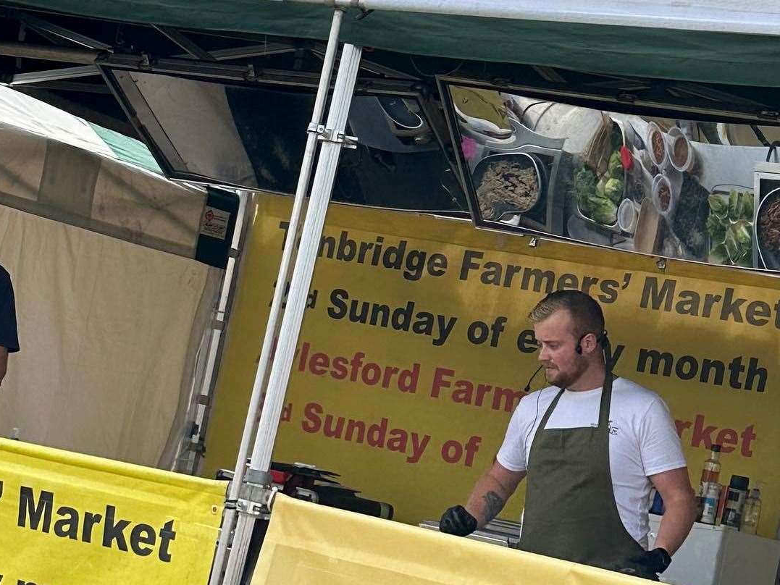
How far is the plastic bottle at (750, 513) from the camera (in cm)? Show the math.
Opposite edges: (754, 488), (748, 533)
True size ≈ 20.4 cm
Size in pixels = sqrt((754 - 748)^2 + (533 - 488)^2) = 45 px
Focal length ≈ 1270 px
Depth = focal length * true size / size in pixels = 1270 * 20.4 / 45 = 575.7 cm
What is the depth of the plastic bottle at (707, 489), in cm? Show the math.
Opposite edges: (715, 443), (704, 523)
True size ≈ 36.8 cm
Size in pixels = sqrt((715 - 704)^2 + (523 - 443)^2) = 81 px
Depth = focal length * true size / size in pixels = 1270 * 36.8 / 81 = 577.0 cm
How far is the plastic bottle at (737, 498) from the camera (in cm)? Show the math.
Opposite edges: (741, 475), (728, 526)
True size ≈ 23.6 cm
Size in pixels = sqrt((741 - 728)^2 + (526 - 475)^2) = 53 px
Depth = focal length * true size / size in pixels = 1270 * 23.6 / 53 = 565.5 cm
